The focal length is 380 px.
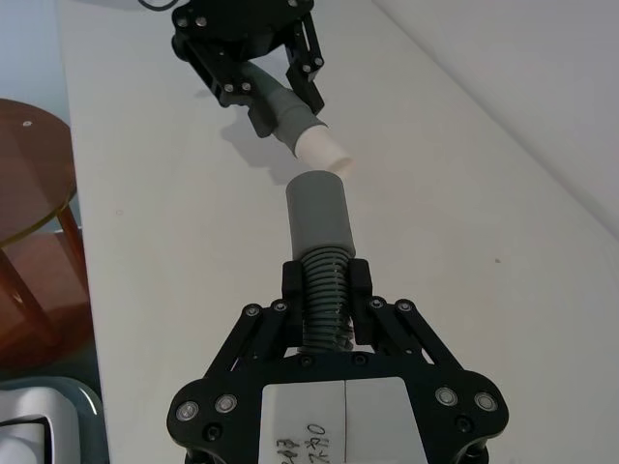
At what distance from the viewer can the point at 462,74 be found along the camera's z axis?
1.612 ft

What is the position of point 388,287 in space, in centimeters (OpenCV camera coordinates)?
(5.9, 4.3, 29.0)

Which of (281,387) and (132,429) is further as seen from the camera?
(132,429)

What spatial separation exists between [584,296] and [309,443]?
0.307 meters

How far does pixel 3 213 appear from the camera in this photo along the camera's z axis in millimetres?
726

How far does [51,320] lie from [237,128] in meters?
1.001

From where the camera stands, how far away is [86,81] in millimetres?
400

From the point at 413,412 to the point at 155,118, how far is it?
368 mm

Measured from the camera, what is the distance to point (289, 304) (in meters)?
0.152

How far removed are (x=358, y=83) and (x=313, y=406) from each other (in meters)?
0.415

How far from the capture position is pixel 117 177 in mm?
328

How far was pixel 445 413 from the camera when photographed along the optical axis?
0.100 m

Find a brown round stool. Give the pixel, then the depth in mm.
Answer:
(29,185), 774 mm

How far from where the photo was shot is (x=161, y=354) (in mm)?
244

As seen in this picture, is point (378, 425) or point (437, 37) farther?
point (437, 37)

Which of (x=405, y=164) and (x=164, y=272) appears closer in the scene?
(x=164, y=272)

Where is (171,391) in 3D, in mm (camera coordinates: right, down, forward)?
(-85, 98, 230)

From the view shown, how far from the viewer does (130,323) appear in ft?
0.831
